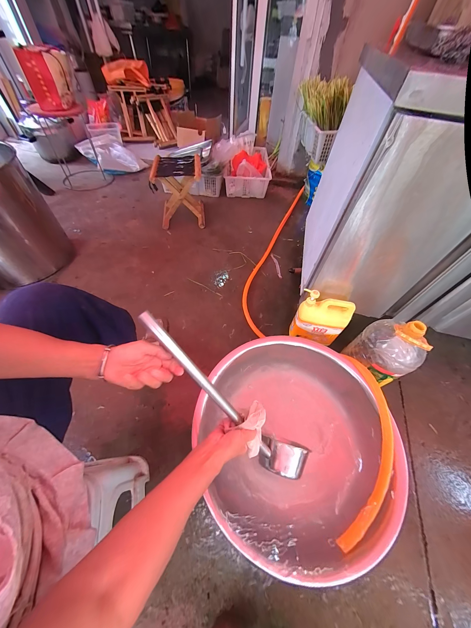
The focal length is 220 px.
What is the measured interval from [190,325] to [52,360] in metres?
0.640

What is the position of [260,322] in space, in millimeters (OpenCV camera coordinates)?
(119, 42, 1011)

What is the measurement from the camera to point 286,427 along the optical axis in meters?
0.638

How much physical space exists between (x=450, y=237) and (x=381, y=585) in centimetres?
91.5

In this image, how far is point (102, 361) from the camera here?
1.228 ft

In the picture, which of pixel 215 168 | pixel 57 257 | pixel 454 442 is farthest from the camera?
pixel 215 168

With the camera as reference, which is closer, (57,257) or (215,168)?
(57,257)

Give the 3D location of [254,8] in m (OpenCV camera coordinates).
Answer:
(0.120, -1.903, 1.341)

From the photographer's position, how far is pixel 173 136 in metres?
2.102

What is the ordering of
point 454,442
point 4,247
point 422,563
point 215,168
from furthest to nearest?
point 215,168 > point 4,247 > point 454,442 > point 422,563

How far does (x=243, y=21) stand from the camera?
4.747 feet

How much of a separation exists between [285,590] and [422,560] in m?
0.371

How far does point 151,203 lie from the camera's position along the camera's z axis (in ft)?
5.252

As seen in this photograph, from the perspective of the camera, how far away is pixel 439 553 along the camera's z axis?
22.88 inches

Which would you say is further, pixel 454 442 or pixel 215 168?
pixel 215 168

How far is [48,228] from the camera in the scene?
3.834 ft

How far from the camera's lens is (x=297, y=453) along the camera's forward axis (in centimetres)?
52.0

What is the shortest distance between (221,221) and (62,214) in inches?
40.79

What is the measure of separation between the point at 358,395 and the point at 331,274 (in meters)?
0.389

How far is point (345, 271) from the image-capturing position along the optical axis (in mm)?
694

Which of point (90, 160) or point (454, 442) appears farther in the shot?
point (90, 160)

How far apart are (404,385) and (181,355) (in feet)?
2.957

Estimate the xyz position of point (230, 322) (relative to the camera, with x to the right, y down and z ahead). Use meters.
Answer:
(-0.023, 0.037, 0.983)
